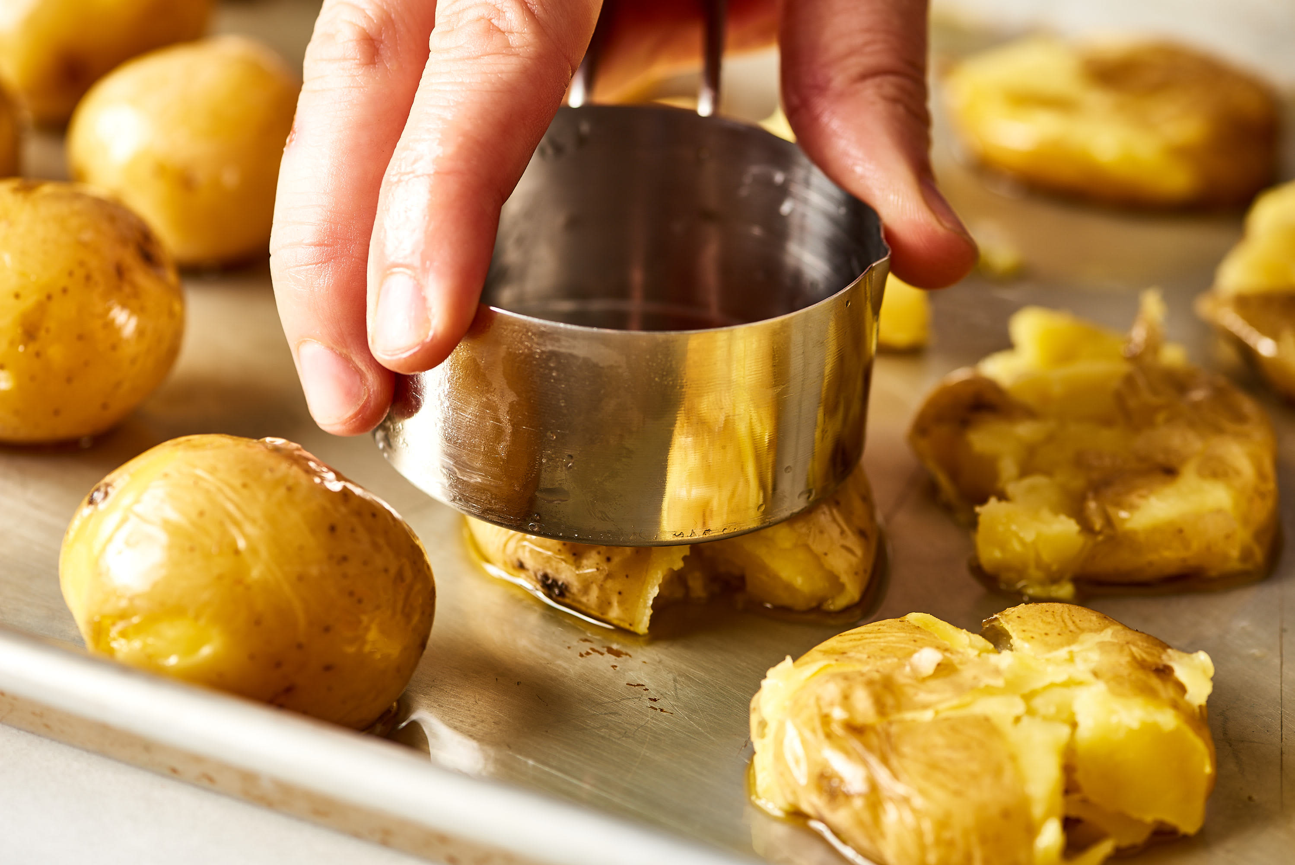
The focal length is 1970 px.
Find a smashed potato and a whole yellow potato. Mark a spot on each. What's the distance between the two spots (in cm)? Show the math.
Smashed potato: pixel (701, 569), depth ≈ 31.3 cm
Whole yellow potato: pixel (250, 576), depth ≈ 26.2 cm
Offset across the image ≈ 6.1 cm
Depth offset = 31.3 − 26.2 = 5.1 cm
Straight-line distance = √(offset across the image² + depth offset²) = √(6.1² + 5.1²) = 8.0 cm
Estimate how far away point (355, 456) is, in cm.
34.9
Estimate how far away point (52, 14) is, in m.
0.433
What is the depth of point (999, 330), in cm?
41.3
